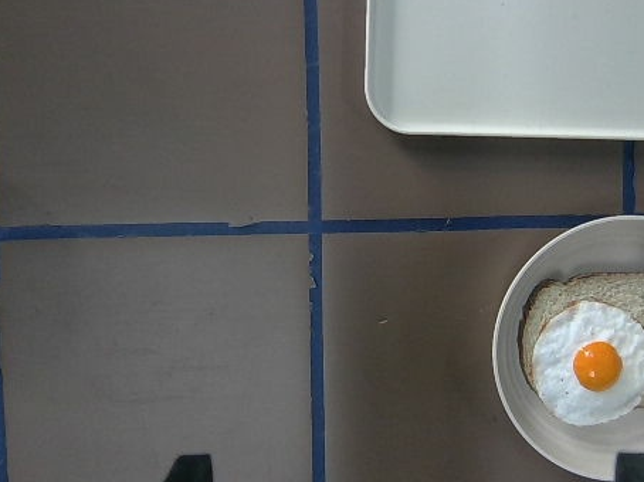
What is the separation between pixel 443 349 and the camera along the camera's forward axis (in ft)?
1.66

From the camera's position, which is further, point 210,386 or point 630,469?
point 210,386

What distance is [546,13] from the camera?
1.589ft

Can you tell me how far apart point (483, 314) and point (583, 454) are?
131mm

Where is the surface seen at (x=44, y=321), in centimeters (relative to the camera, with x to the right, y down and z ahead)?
(-20.9, 6.0, 50.9)

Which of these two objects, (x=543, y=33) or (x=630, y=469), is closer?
(x=630, y=469)

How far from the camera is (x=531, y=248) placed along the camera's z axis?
0.50m

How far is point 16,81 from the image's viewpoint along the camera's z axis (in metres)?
0.50

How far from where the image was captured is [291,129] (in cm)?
49.6

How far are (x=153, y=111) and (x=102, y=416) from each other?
0.771 ft

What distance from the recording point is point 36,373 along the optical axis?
51.2 cm

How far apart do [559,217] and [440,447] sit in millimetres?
201

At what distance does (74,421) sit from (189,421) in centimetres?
8.7

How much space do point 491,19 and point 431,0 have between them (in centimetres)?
4.7

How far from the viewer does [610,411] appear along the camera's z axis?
18.85 inches

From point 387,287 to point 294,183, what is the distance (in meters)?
0.11

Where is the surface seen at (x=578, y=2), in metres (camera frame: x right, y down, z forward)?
(0.192, -0.180, 0.483)

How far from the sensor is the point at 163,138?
49.8 cm

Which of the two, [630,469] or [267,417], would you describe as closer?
[630,469]

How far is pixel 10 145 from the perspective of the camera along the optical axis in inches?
19.69

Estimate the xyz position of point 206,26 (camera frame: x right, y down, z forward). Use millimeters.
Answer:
(-85, -159, 492)
